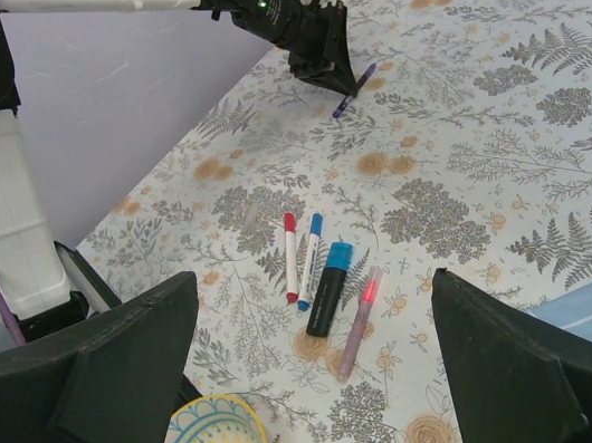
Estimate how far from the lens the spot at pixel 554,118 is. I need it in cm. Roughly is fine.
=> Approximately 47 cm.
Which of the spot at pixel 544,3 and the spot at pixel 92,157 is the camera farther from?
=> The spot at pixel 92,157.
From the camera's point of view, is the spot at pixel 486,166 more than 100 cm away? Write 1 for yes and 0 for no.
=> 0
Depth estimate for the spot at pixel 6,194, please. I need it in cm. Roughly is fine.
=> Approximately 39 cm.
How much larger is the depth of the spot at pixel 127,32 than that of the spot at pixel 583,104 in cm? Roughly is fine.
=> Approximately 24 cm.
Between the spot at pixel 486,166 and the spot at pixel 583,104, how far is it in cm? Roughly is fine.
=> Approximately 13 cm.
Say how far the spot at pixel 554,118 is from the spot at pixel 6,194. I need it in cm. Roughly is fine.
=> Approximately 55 cm.
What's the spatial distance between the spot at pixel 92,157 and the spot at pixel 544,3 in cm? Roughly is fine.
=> Approximately 73 cm.
